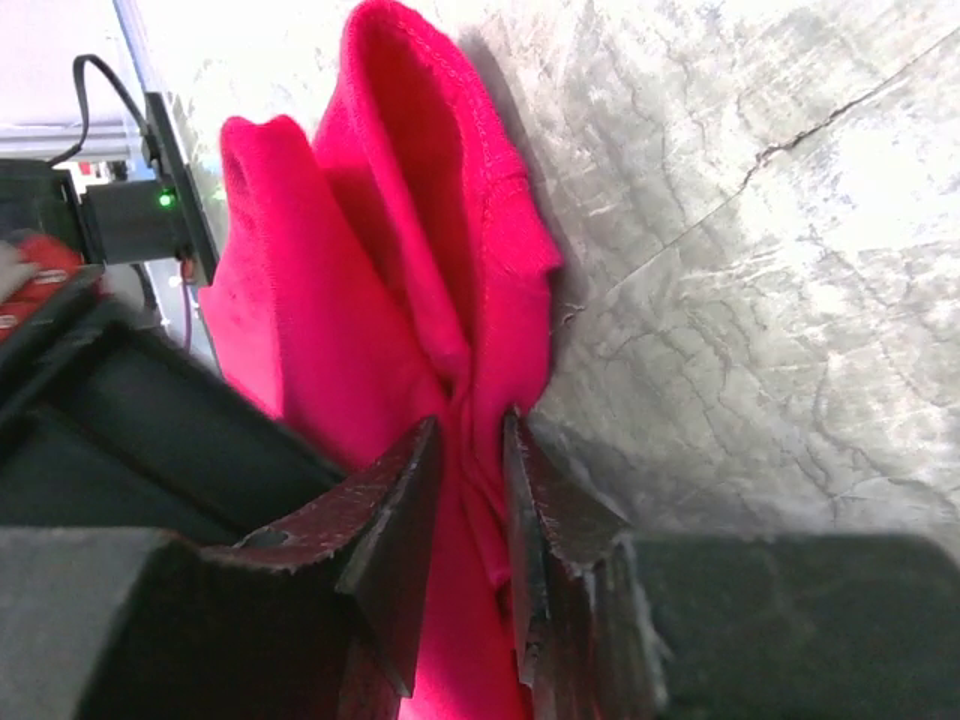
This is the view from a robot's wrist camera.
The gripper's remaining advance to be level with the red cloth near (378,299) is 2.2 cm.
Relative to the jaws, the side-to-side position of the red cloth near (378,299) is 2.3 cm to the left.
